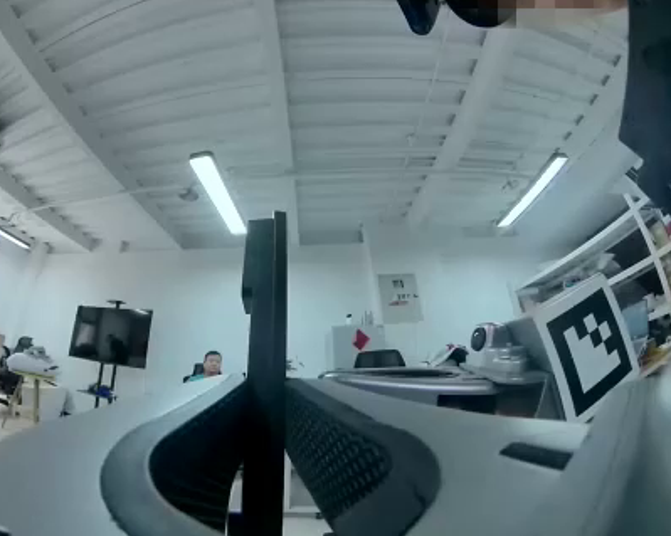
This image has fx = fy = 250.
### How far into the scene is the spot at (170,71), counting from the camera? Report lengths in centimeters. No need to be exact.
Somewhere near 120 centimeters.

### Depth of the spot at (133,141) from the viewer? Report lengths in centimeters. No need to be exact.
It's 160 centimeters away.

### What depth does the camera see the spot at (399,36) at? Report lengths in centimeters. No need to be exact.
134 centimeters or so.

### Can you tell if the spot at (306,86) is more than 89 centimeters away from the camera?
yes

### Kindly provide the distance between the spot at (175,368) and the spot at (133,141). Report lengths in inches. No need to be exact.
roughly 112 inches

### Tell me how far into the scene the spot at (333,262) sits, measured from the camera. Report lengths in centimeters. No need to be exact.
It's roughly 376 centimeters from the lens.

